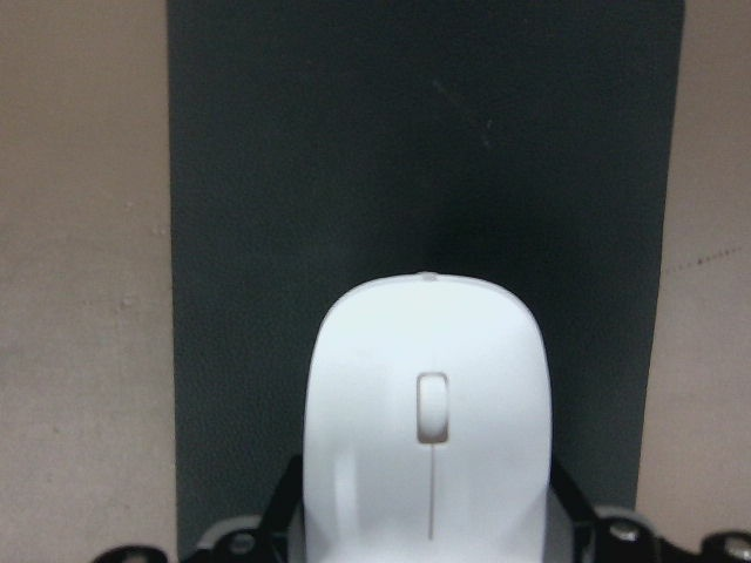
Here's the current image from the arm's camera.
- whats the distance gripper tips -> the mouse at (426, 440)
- 4.1 cm
